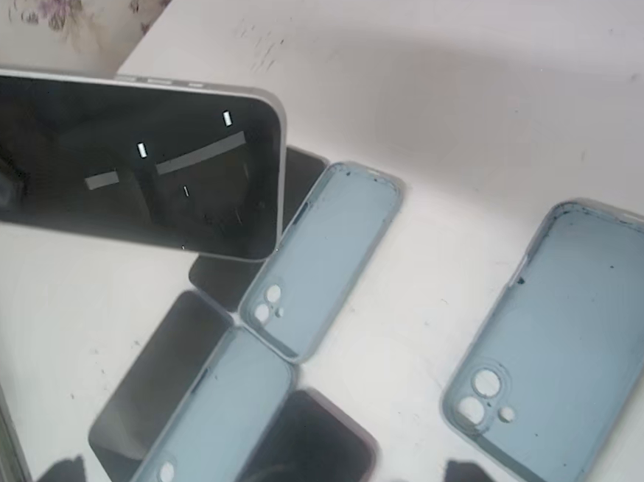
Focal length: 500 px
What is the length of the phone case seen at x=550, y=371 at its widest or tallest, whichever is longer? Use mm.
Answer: 153
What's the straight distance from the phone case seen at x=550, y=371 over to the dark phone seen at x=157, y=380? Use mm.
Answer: 289
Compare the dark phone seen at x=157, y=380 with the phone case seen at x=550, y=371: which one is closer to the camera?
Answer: phone case
